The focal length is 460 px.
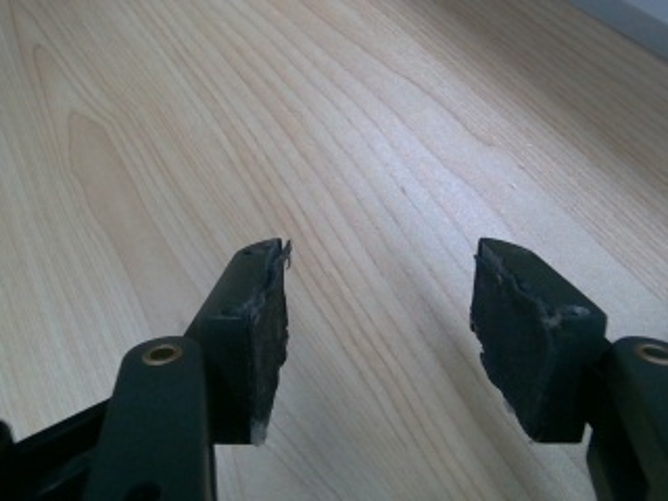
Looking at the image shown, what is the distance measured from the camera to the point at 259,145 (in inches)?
7.29

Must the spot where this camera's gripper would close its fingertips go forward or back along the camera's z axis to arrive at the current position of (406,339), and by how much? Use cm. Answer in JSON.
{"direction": "forward", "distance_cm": 3.3}

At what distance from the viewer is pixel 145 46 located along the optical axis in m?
0.222

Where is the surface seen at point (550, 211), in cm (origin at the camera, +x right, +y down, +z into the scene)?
(7.0, -1.3, 14.6)

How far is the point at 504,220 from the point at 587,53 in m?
0.070

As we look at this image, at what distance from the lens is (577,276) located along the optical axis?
0.138 meters

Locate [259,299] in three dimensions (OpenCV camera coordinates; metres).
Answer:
(-0.013, 0.008, 0.078)

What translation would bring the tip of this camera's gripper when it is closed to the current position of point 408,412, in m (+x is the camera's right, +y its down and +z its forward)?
(0.012, 0.043, 0.027)

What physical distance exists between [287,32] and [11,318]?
0.556 ft

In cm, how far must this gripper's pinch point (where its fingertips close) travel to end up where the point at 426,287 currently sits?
4.2

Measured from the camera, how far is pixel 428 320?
5.73 inches

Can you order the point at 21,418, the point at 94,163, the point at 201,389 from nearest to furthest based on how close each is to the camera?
the point at 201,389 < the point at 21,418 < the point at 94,163

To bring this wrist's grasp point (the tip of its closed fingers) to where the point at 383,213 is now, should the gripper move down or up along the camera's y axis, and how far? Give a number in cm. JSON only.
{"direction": "up", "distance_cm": 1.9}

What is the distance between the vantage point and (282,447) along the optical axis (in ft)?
0.478

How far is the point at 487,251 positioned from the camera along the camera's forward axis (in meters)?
0.094

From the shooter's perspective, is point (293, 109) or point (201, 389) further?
point (293, 109)

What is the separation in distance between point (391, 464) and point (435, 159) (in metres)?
0.102

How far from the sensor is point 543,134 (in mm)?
154

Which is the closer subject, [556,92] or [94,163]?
[556,92]

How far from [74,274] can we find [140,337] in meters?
0.046

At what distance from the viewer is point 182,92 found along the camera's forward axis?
20.6 cm

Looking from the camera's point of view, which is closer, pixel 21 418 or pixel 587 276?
pixel 587 276

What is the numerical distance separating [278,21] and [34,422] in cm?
19.2

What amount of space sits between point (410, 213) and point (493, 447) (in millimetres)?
78

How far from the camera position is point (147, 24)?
22.7 cm

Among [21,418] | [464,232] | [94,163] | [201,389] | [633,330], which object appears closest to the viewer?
[201,389]

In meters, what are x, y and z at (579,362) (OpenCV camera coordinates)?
(0.039, 0.018, 0.070)
